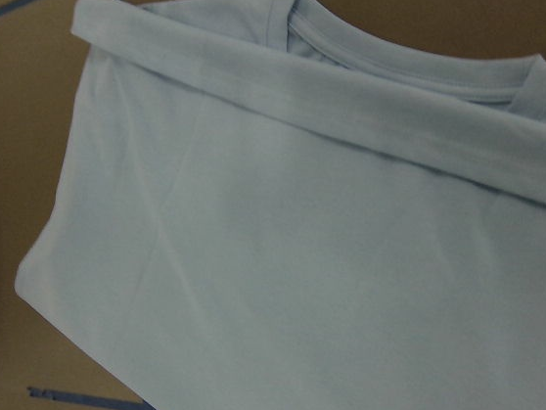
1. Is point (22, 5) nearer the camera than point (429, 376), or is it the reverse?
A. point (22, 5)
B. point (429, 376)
B
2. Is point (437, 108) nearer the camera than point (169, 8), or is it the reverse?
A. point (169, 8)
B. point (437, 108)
B
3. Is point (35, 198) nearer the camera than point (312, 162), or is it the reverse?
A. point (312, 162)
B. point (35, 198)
A
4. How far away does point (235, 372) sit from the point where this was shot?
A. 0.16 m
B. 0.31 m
B
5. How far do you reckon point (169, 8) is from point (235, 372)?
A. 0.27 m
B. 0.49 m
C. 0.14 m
A
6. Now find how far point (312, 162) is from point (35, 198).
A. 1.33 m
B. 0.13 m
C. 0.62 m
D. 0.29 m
D
